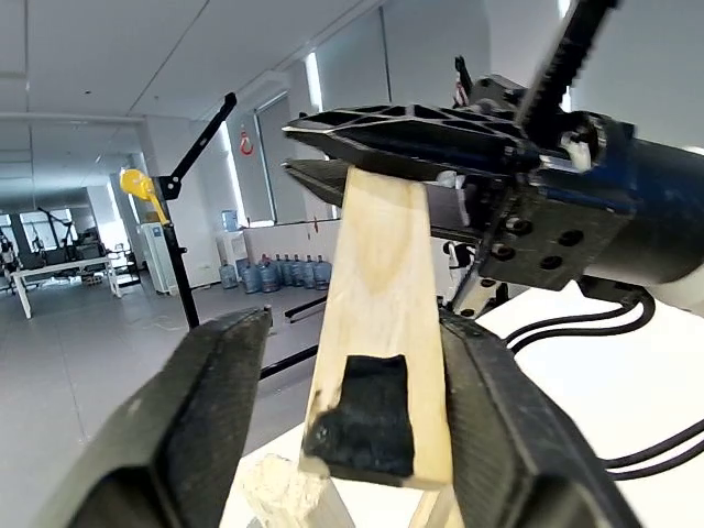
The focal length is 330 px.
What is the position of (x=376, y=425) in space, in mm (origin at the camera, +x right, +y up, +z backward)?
(5, -30, -72)

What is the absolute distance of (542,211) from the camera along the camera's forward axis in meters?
0.100

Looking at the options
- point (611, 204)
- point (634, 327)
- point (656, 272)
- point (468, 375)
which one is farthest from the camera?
point (634, 327)

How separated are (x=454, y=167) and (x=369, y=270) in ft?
0.155

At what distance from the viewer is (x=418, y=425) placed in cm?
7.3

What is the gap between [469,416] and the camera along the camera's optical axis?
6.4 cm

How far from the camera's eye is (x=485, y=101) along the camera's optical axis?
14.9cm

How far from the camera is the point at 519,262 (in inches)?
4.58

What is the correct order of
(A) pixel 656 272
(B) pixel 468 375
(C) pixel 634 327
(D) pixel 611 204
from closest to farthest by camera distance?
(B) pixel 468 375
(D) pixel 611 204
(A) pixel 656 272
(C) pixel 634 327

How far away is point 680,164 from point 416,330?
107mm

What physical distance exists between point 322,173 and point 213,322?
0.079 m

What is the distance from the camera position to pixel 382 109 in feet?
0.397

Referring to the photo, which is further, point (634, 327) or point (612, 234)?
point (634, 327)

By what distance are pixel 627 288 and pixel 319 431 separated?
15.4cm

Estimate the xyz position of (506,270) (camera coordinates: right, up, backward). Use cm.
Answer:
(5.5, 0.7, -11.9)

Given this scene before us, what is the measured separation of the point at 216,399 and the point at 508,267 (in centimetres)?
10.2

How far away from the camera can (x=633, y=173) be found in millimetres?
104

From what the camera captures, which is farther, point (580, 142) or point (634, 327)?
point (634, 327)

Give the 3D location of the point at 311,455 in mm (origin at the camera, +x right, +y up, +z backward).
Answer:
(-8, -35, -69)

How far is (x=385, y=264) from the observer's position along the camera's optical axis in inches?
3.81

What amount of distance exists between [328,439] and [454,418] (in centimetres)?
2.7

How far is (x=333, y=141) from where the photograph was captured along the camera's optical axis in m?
0.113

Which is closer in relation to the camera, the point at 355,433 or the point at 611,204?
the point at 355,433
